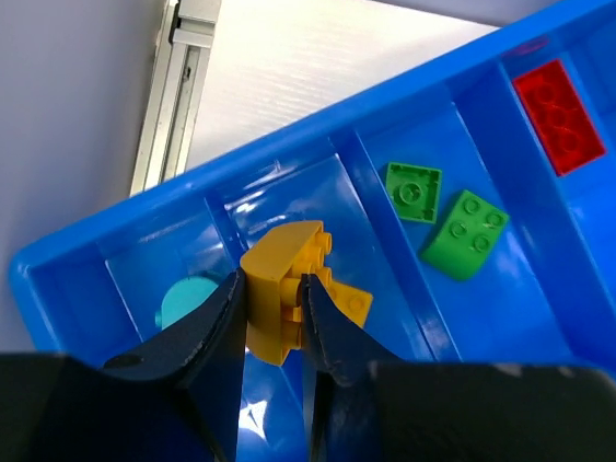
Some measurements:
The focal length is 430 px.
| distance from camera to the surface at (190, 335) | 8.8 cm |
| farthest of the curved-top yellow brick at (285, 265) and the surface at (28, 226) | The surface at (28, 226) |
| estimated depth of the long red brick at (559, 116) | 26.0 cm |
| greater camera distance (the surface at (92, 354), the surface at (549, 48)) | The surface at (549, 48) |
| farther target (the surface at (204, 101), the surface at (59, 39)) | The surface at (204, 101) |
